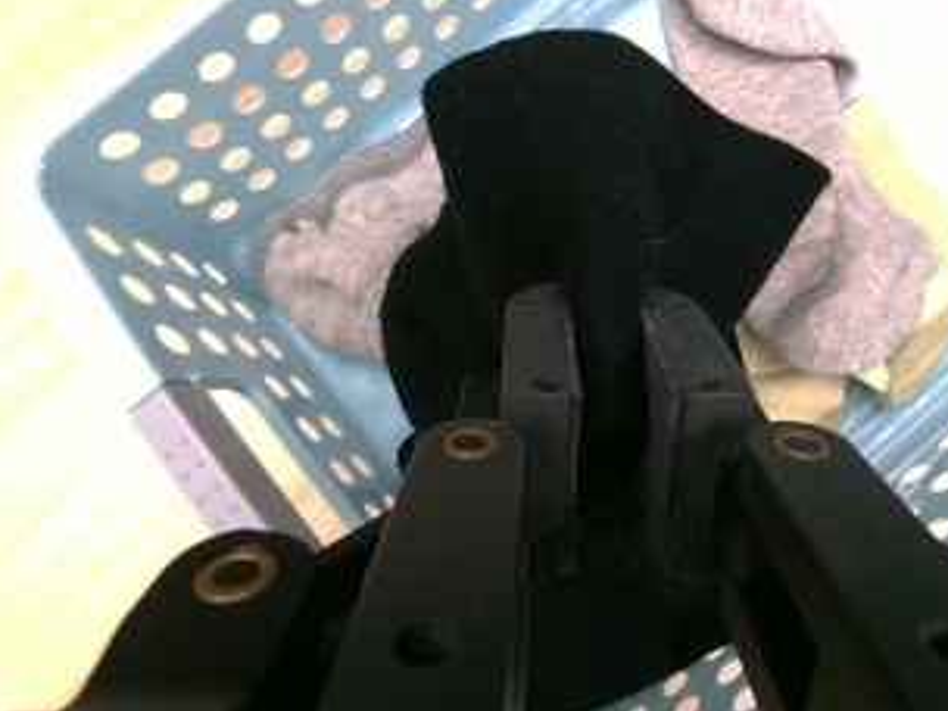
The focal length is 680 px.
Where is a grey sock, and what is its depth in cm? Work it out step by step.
Location: (335, 241)
Endpoints: (305, 331), (378, 146)
Apparent size = √((378 − 305)² + (331 − 146)²) = 199 px
True size ≈ 6.6 cm
Depth = focal length × true size ÷ apparent size = 680 × 6.6 ÷ 199 = 22.6 cm
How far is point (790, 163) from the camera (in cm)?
15.3
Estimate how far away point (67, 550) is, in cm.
22.4
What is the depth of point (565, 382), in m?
0.085
